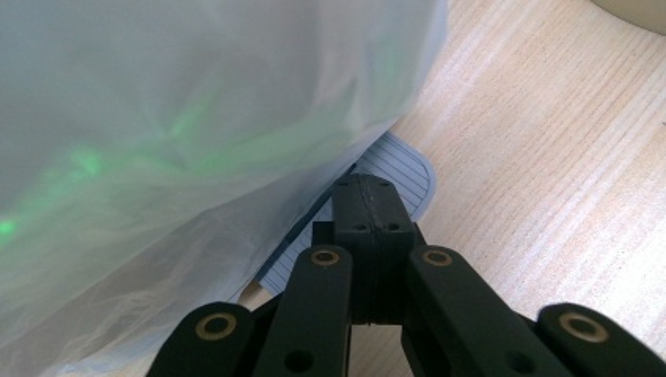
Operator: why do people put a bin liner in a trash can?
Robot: It keeps the can clean and makes the trash easy to lift out.
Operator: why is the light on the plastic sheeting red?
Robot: It's green, not red.
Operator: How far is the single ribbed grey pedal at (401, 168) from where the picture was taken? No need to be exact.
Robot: 5 inches.
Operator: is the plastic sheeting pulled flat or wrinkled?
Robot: It's loose and somewhat wrinkled.
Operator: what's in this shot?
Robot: A black gripper is over a grey ribbed piece on a light wood-grain surface, next to translucent plastic sheeting with a green glow on it.
